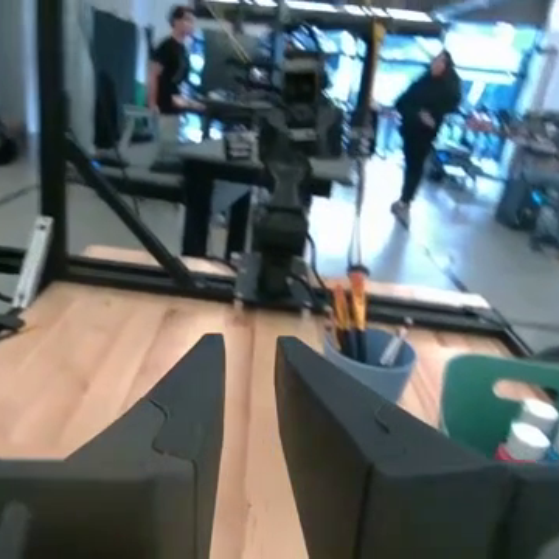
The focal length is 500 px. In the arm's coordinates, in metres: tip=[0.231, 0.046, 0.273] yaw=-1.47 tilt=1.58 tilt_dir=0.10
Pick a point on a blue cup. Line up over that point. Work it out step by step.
Blue cup: at (387, 379)
Where the gripper would land: below the image
Offset right in the image: about 0.159 m
Offset up in the image: about 0.288 m
Image right, in the arm's axes = (cos(yaw), sin(yaw)) = (cos(-1.47), sin(-1.47)) = (0.101, -0.995)
Image up, in the arm's axes = (-sin(yaw), cos(yaw)) = (0.995, 0.101)
Move = offset right * image right + offset up * image up = 0.159 * (0.101, -0.995) + 0.288 * (0.995, 0.101) = (0.303, -0.129) m
New position = tip + move = (0.231, 0.046) + (0.303, -0.129) = (0.534, -0.083) m
Distance to move = sqrt(0.303^2 + (-0.129)^2) = 0.329 m
Lined up before the move (within 0.02 m)? 0.329 >= 0.02, so no
